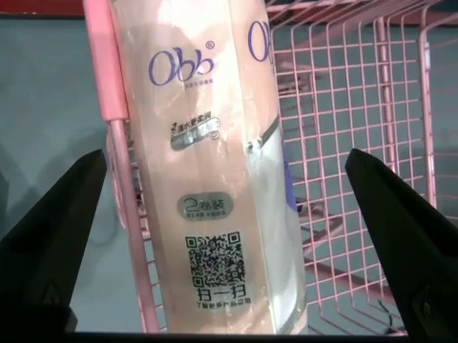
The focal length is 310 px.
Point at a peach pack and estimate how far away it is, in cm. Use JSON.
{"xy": [211, 191], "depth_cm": 14.7}
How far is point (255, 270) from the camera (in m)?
0.151
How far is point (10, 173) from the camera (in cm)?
80.8
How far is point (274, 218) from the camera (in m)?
0.155
